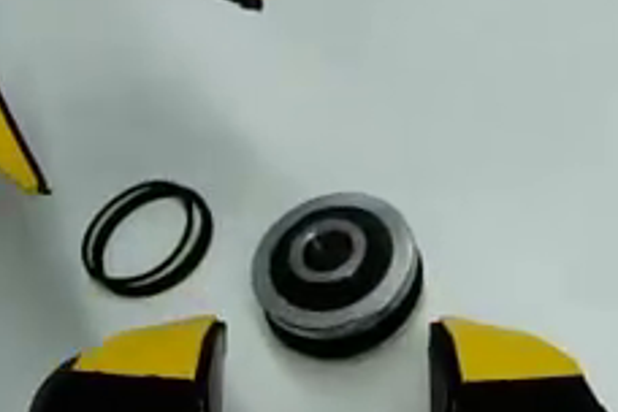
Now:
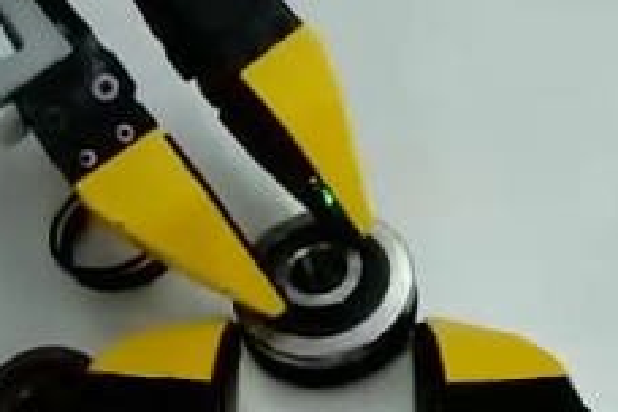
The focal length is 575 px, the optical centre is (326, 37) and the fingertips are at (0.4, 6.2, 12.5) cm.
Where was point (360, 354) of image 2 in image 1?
[369, 323]
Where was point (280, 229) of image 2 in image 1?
[291, 215]
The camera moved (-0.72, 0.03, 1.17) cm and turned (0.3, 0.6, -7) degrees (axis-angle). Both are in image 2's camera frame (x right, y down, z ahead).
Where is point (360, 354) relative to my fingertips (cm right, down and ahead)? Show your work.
Match in image 1: (369, 323)
Lens distortion: too large to triangulate
Estimated depth ~ 10.9 cm
Right of the camera ~ 0.7 cm
Down from the camera ~ 6.7 cm
From the fingertips = (right, down, depth) - fingertips = (0.7, 6.7, 10.9) - (0.4, 6.2, 12.5) = (0.3, 0.5, -1.6) cm
If I closed now, would that point be between the fingertips? yes
